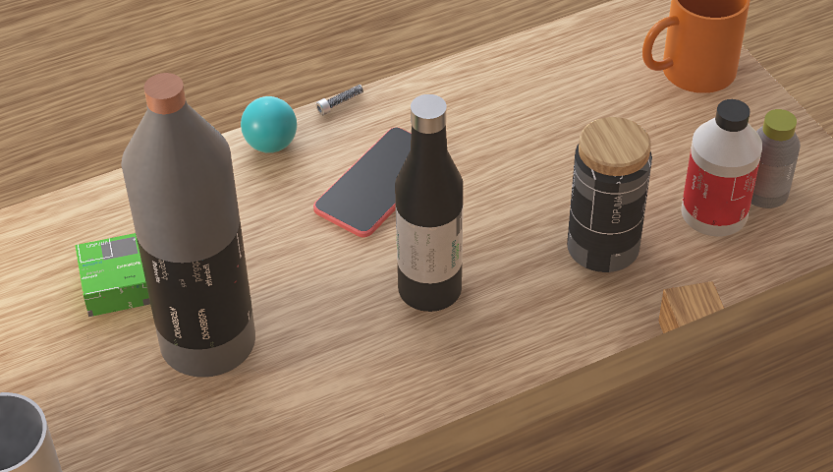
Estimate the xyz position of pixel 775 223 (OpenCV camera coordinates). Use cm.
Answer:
(34.9, -1.2, 153.6)

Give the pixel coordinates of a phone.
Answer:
[366,187]

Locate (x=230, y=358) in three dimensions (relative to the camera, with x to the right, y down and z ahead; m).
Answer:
(-0.166, 0.109, 1.411)

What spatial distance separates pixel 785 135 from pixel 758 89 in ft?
0.613

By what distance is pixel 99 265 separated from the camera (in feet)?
4.811

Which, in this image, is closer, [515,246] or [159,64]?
[515,246]

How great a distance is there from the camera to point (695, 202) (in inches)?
59.34

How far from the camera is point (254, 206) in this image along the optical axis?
1560 mm

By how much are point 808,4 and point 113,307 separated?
6.575ft

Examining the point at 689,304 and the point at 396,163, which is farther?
the point at 396,163

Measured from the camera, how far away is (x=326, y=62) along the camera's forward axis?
9.824 feet

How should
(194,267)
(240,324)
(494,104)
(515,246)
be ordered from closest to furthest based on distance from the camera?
(194,267) → (240,324) → (515,246) → (494,104)

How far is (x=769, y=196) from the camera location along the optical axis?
1.537m

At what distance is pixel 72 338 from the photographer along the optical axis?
1.450 meters

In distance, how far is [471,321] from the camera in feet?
4.785

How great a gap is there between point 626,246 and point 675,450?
547mm

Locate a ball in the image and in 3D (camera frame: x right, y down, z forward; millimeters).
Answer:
(268, 124), at (-147, -111, 1569)

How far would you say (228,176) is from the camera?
1275 mm

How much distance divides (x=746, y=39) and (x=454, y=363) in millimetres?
1775
